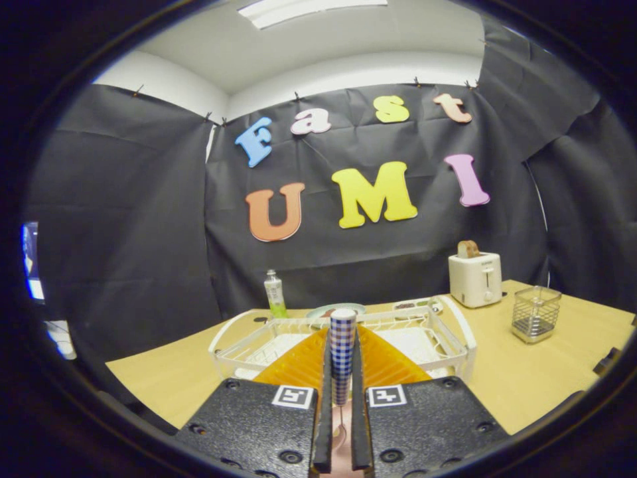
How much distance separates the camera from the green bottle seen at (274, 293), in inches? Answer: Somewhere near 25.9 in.
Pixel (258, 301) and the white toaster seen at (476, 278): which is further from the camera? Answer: pixel (258, 301)
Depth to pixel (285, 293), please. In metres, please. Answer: The camera is 0.946 m from pixel (285, 293).
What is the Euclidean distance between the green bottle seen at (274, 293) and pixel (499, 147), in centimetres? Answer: That's roughly 134.4 cm.
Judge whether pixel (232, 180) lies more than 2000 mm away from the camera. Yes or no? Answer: No
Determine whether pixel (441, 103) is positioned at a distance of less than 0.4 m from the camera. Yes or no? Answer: No
